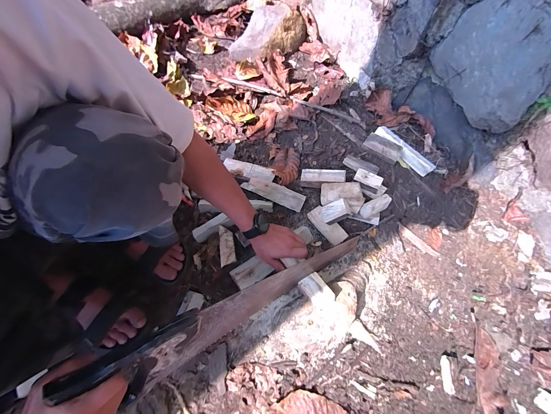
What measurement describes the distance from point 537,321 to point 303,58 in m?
1.01

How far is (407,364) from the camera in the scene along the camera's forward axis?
1.632ft

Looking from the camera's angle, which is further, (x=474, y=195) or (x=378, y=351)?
(x=474, y=195)

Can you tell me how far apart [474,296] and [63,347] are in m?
0.79

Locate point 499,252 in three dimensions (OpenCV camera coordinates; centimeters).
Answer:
(52.2, 10.5, 57.5)

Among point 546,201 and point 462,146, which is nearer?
point 546,201

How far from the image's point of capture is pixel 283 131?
780mm

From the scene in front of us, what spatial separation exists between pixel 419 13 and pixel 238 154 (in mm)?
594

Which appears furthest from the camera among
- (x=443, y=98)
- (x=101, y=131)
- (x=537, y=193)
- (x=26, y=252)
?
(x=443, y=98)

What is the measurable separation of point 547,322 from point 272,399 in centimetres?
60.4

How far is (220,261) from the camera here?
1.877 feet

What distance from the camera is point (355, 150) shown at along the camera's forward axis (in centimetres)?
73.0

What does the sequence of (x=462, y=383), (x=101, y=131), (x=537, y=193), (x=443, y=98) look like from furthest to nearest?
1. (x=443, y=98)
2. (x=537, y=193)
3. (x=462, y=383)
4. (x=101, y=131)

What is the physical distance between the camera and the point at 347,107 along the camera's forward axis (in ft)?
2.65

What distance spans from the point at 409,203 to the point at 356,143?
231 millimetres

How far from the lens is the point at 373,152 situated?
2.321 ft

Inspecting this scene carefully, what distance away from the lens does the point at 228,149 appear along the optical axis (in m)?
0.73

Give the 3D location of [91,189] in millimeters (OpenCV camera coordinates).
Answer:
(-151, -14, 200)

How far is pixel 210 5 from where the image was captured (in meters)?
1.00

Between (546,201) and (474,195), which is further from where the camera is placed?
(474,195)

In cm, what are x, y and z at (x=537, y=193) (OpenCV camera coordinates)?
(58.5, -3.0, 54.9)

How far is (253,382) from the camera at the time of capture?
483 millimetres

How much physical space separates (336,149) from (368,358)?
53.5 cm
